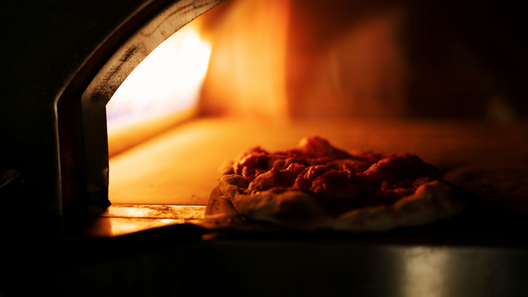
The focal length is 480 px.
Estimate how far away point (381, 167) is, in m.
0.642
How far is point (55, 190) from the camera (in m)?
0.584
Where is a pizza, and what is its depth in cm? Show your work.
Position in the image: (336, 189)
Edge pixels: (220, 181), (463, 200)
Span in the image = sqrt((463 - 220)^2 + (200 - 181)^2) = 244 px
Physical span ≈ 29.0 cm
Distance from the camera = focal length * physical span / span in the image = 480 * 29.0 / 244 = 57.0 cm
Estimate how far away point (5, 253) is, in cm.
50.4
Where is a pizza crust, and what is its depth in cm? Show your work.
Position in the image: (350, 220)
Edge pixels: (234, 205), (460, 210)
Span in the image = sqrt((460 - 234)^2 + (210 - 205)^2) = 226 px
Physical span ≈ 24.5 cm
Distance from the camera = focal length * physical span / span in the image = 480 * 24.5 / 226 = 52.0 cm
